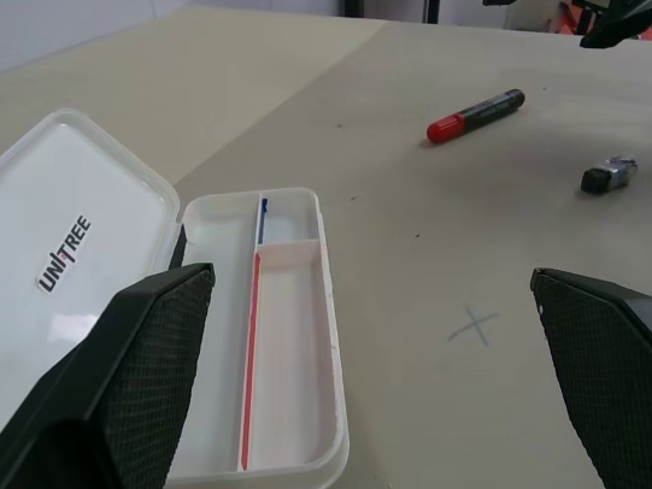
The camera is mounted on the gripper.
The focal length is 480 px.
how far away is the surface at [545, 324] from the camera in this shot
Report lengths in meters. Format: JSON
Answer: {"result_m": 0.096}
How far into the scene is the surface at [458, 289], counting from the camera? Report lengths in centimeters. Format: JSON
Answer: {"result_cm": 25.3}
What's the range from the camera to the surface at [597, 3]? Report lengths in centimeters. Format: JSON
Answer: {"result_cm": 30.4}
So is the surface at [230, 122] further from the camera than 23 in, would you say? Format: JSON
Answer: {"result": false}
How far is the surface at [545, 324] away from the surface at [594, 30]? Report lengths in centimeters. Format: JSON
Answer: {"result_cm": 28.9}
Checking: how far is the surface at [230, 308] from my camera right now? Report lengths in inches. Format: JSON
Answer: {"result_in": 9.6}
